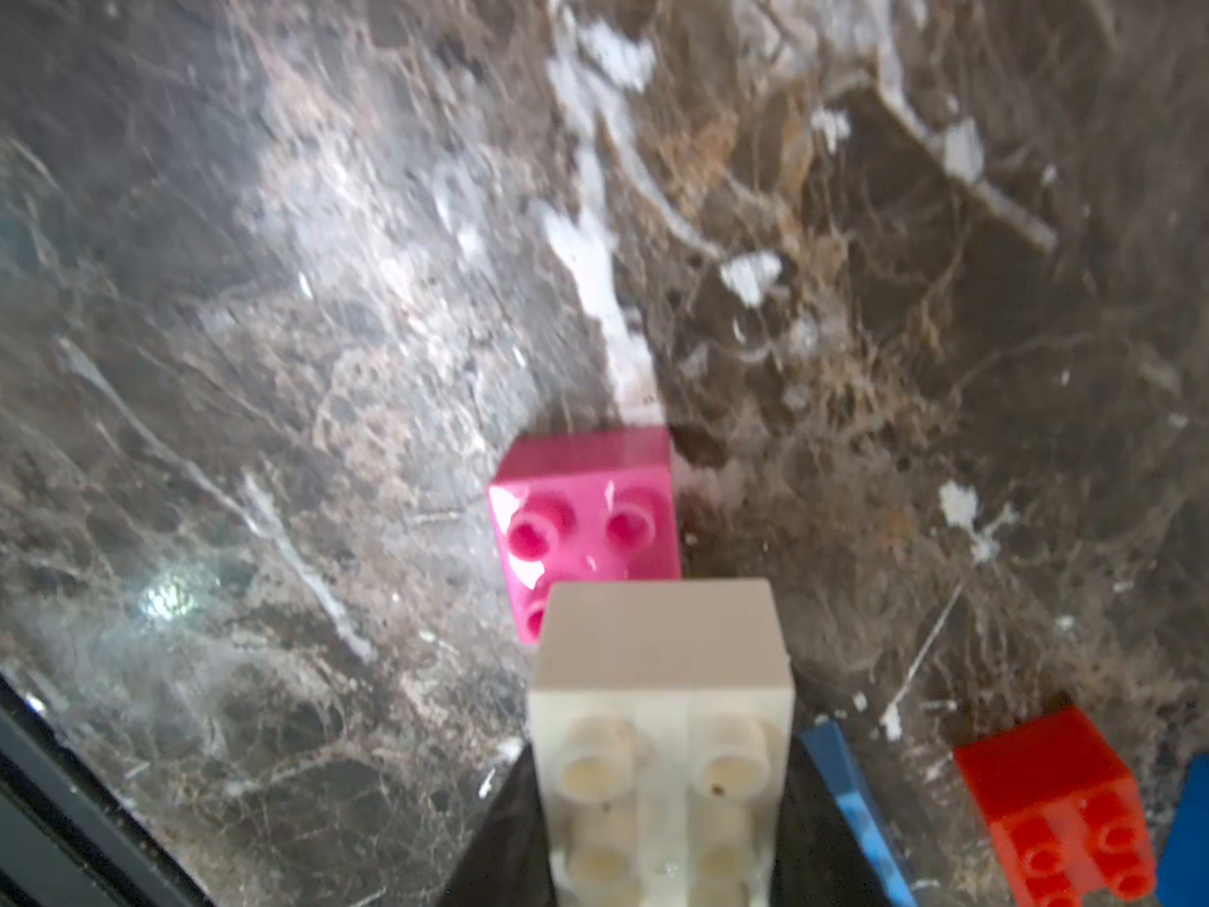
- Could you tell me the width of the small orange studded plastic brick at pixel x=1049, y=781? No need to be exact.
- From the image, the width of the small orange studded plastic brick at pixel x=1049, y=781 is estimated at 3 cm.
- Let me check the distance from the pink brick at pixel x=579, y=491 to the small orange studded plastic brick at pixel x=1049, y=781. No need to be exact.
- A string stretched from the pink brick at pixel x=579, y=491 to the small orange studded plastic brick at pixel x=1049, y=781 would measure 12 cm.
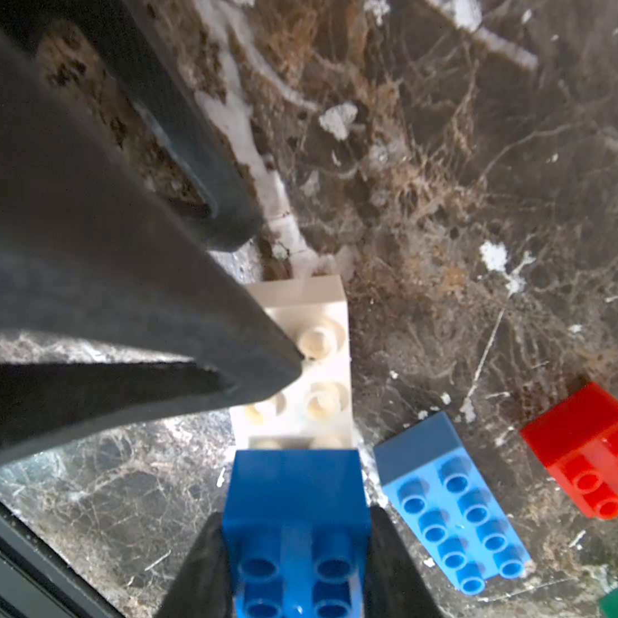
- Could you tell me the width of the blue brick at pixel x=435, y=487? No need to be exact.
- From the image, the width of the blue brick at pixel x=435, y=487 is estimated at 3 cm.
